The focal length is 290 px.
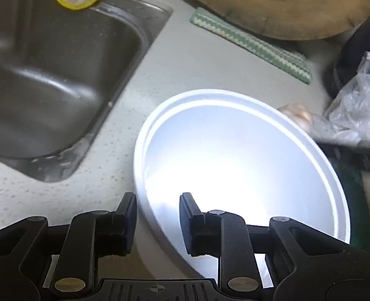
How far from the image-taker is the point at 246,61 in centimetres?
44.1

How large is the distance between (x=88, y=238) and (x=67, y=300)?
1.11 inches

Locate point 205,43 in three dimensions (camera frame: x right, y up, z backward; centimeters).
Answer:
(3.3, 16.1, -42.7)

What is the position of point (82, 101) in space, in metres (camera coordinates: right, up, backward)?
(-0.192, 0.091, -0.528)

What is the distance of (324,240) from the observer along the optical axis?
0.08 meters

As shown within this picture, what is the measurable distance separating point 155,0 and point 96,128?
13.26 inches

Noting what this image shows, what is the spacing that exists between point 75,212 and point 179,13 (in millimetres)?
396

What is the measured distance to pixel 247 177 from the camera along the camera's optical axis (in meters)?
0.22

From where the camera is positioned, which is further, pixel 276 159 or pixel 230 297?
pixel 276 159

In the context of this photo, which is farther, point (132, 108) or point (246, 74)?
point (246, 74)

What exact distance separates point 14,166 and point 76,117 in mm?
340

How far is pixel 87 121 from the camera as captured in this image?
519 millimetres

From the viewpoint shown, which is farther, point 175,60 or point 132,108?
point 175,60

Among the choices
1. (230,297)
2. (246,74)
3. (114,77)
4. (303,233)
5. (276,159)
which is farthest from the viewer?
(114,77)

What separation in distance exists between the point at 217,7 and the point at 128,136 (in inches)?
13.51

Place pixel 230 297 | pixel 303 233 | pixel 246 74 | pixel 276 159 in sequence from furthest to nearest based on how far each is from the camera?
pixel 246 74 > pixel 276 159 > pixel 303 233 > pixel 230 297

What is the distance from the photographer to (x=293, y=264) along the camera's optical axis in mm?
70

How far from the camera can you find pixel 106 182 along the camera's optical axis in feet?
0.72

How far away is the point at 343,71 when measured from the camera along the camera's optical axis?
442 millimetres

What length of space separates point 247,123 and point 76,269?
0.565 ft

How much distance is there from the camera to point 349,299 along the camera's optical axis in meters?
0.05

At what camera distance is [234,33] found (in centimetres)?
45.4

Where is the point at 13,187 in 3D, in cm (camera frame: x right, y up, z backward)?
(-12.1, -2.8, -18.3)
